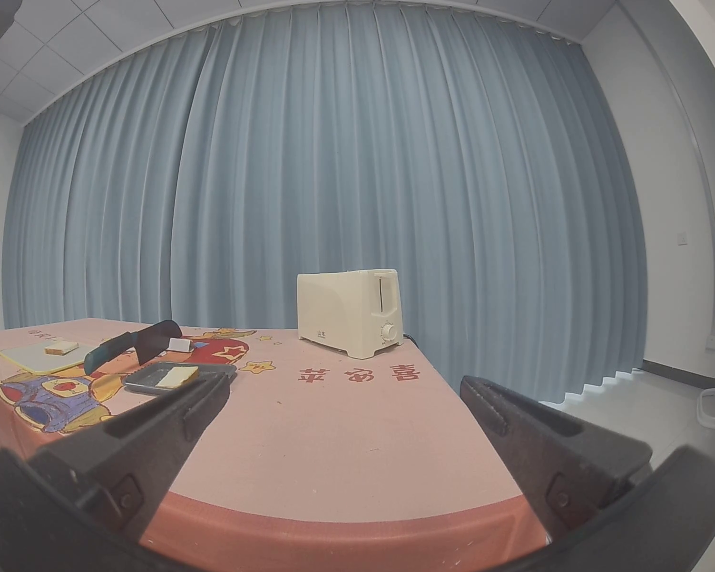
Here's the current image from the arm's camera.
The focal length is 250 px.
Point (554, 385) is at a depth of 121.9cm.
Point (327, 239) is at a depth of 115.6cm.
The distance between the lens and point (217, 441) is 19.8cm.
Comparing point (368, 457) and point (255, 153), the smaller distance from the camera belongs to point (368, 457).
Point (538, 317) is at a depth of 119.2cm.
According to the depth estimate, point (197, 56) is 107.0cm from the camera.
